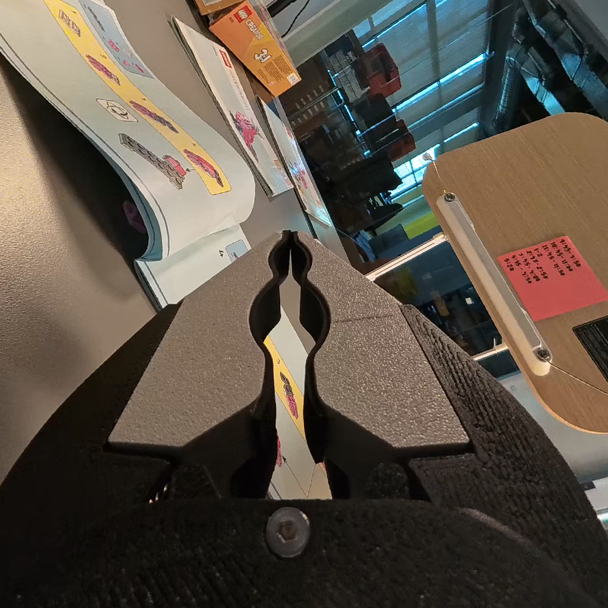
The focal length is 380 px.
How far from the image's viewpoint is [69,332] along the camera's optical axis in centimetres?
12.7

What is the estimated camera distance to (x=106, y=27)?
0.741 ft

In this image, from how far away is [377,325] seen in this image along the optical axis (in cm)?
9.1

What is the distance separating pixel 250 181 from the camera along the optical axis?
10.13 inches

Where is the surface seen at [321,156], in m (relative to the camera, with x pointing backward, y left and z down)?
(-4.387, -0.199, -1.804)

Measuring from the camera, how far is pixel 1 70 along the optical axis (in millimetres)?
140

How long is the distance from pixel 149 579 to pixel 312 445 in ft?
0.658

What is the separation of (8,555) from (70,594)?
14 millimetres

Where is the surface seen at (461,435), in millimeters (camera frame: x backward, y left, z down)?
(-70, -27, 22)

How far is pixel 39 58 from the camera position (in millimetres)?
157

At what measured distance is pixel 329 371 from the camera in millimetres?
80

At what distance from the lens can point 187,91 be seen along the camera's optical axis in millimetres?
307

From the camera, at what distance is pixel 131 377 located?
0.078 m

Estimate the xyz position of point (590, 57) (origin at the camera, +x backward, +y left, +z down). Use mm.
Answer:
(-2994, -2337, -2044)
